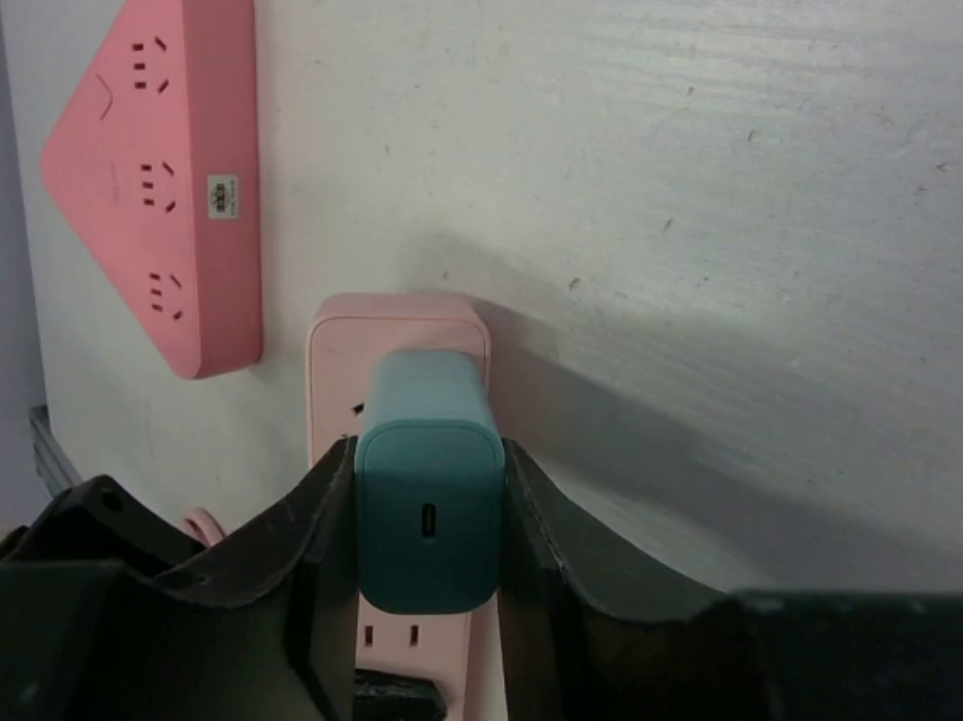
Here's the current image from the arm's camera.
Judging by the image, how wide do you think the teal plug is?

Around 2.6 cm.

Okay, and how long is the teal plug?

Around 5.6 cm.

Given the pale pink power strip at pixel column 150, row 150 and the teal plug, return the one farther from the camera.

The pale pink power strip.

